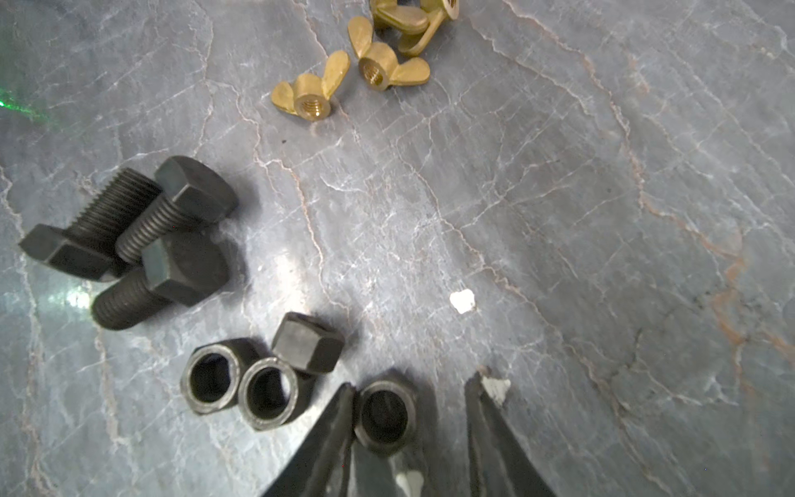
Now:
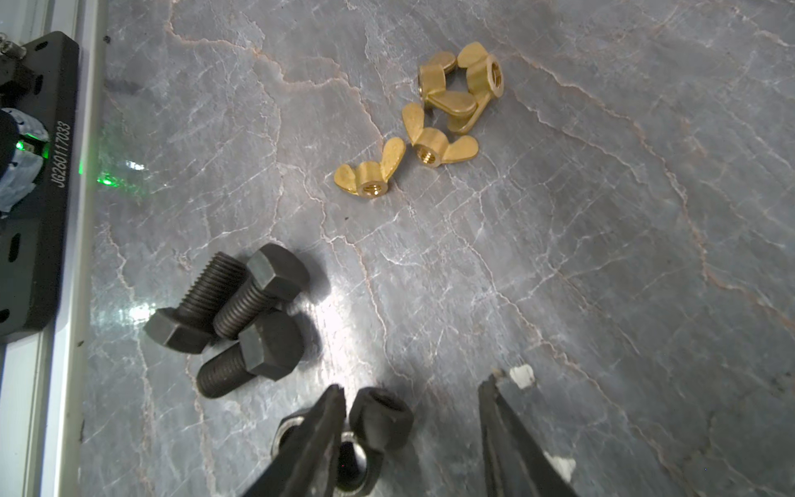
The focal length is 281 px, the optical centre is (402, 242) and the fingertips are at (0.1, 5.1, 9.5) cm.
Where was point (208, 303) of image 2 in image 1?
[109, 223]
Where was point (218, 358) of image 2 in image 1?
[120, 282]
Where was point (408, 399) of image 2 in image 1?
[342, 328]
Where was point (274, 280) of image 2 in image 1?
[187, 191]
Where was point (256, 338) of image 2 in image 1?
[161, 253]
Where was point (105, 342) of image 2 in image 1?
out of view
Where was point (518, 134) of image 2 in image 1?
[471, 62]
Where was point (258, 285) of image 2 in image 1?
[170, 199]
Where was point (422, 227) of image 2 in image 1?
[367, 152]
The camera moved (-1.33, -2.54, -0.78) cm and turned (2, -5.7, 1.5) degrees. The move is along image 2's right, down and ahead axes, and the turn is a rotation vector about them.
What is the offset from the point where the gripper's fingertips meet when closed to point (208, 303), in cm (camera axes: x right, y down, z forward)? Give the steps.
In image 1: (109, 223)
Lens distortion: small
With the camera's turn undone = (109, 223) rotated by (-2, 5.7, -1.5) degrees = (162, 241)
Disparity in y = 241 - 303 = -62 px
Pixels from centre = 241 - 242 = -1 px
Depth = (focal length × move down - pixels from centre × move ahead) / disparity = (281 × (-2.54) - (-1) × (-0.78)) / (-62) = (-713.74 - 0.78) / (-62) = -714.52 / (-62) = 11.5 cm
Right of the camera = (x - centre x) × depth / focal length = (208 - 402) × 11.5 / 281 = -7.9 cm
Down from the camera = (y - centre y) × depth / focal length = (303 - 242) × 11.5 / 281 = 2.5 cm
Offset = (right, down, depth) - fingertips = (-7.9, 2.5, 11.5) - (0.1, 5.1, 9.5) = (-8.0, -2.6, 2.0) cm
Between the fingers? no
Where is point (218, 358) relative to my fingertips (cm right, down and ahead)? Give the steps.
In image 1: (120, 282)
Lens distortion: small
With the camera's turn undone = (120, 282) rotated by (-2, 5.7, -1.5) degrees = (171, 295)
Disparity in y = 295 - 358 = -63 px
Pixels from centre = 295 - 242 = 53 px
Depth = (focal length × move down - pixels from centre × move ahead) / disparity = (281 × (-2.54) - 53 × (-0.78)) / (-63) = (-713.74 - (-41.34)) / (-63) = -672.4 / (-63) = 10.7 cm
Right of the camera ≈ -7.0 cm
Down from the camera ≈ 4.1 cm
Offset = (right, down, depth) - fingertips = (-7.0, 4.1, 10.7) - (0.1, 5.1, 9.5) = (-7.1, -1.0, 1.2) cm
Between the fingers? no
